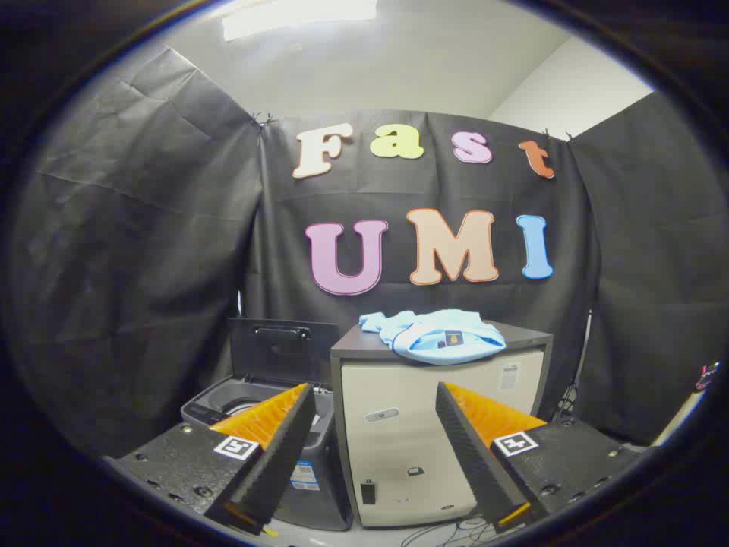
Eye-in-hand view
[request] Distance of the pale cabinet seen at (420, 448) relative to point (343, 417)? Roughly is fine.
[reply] about 15 centimetres
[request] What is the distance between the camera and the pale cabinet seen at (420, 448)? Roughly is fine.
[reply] about 31 centimetres
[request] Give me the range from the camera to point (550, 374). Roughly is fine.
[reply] about 79 centimetres
